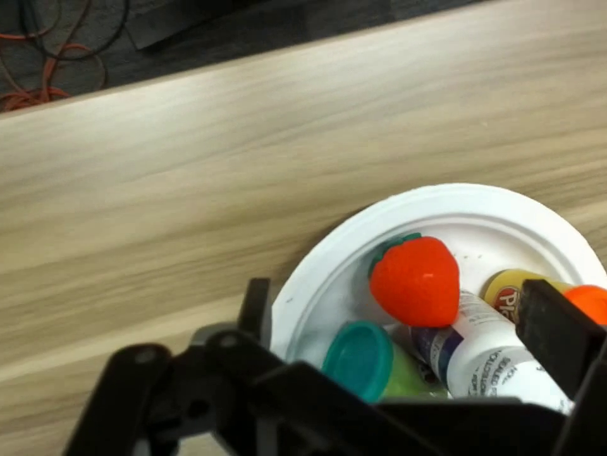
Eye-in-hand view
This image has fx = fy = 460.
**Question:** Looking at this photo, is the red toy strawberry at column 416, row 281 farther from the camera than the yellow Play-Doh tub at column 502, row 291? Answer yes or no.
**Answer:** No

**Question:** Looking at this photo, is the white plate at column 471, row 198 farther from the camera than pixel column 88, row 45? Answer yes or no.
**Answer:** No

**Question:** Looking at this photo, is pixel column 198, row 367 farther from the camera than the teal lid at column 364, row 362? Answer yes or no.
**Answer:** No

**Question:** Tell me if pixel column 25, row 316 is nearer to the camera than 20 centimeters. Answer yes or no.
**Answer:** No

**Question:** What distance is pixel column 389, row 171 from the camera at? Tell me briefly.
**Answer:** Roughly 25 centimeters from the viewpoint.

